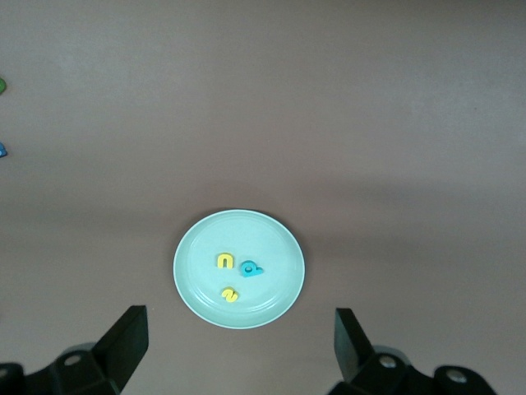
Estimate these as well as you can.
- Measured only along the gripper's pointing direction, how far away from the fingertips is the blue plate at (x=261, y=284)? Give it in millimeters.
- Looks like 332 mm.
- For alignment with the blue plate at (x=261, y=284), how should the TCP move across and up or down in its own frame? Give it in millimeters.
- Shift 9 mm right and 116 mm down.
